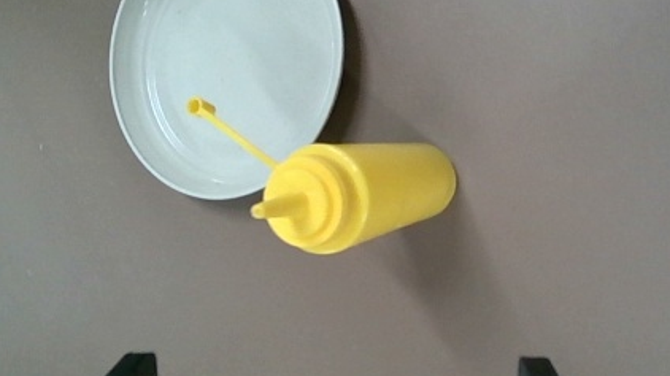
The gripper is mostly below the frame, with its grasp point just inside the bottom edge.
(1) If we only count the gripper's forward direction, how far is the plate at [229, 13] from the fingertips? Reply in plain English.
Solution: 293 mm more.
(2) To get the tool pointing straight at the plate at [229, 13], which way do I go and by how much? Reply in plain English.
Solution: Move 97 mm to the left and 123 mm up.
